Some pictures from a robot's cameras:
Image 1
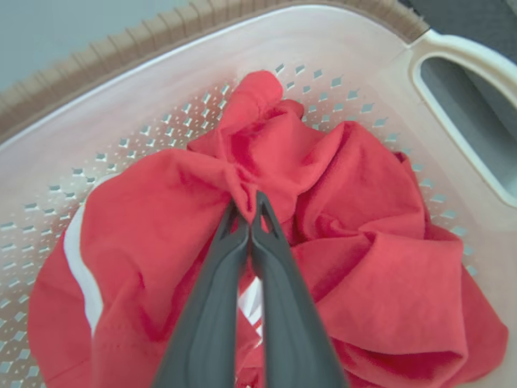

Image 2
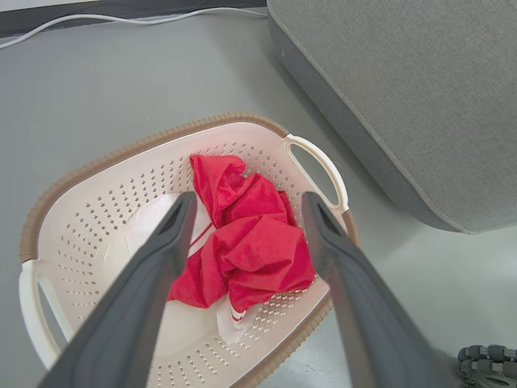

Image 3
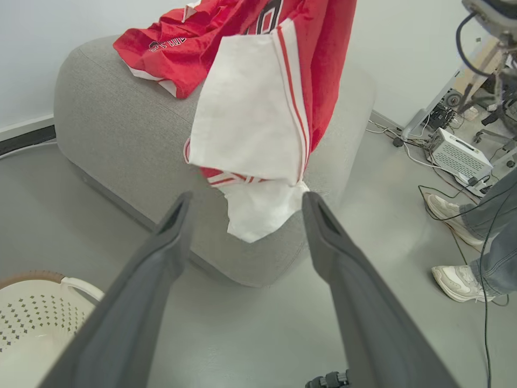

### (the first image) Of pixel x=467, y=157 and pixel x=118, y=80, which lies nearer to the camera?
pixel x=118, y=80

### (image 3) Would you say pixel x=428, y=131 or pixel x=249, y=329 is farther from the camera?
pixel x=428, y=131

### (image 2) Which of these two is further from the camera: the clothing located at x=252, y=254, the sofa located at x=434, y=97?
the sofa

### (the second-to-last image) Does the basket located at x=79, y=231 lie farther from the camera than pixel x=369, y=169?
no

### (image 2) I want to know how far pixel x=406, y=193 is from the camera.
approximately 39.3 cm

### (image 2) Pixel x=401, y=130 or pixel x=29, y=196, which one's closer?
pixel x=29, y=196

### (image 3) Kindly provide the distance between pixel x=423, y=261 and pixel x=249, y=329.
approximately 63.2 cm

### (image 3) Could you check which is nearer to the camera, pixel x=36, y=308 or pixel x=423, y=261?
pixel x=36, y=308

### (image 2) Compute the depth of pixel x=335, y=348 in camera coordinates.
approximately 34.4 cm

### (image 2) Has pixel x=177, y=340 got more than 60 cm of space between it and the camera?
no

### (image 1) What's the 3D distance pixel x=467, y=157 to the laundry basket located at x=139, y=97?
approximately 16.3 cm

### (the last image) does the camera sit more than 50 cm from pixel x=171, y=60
no

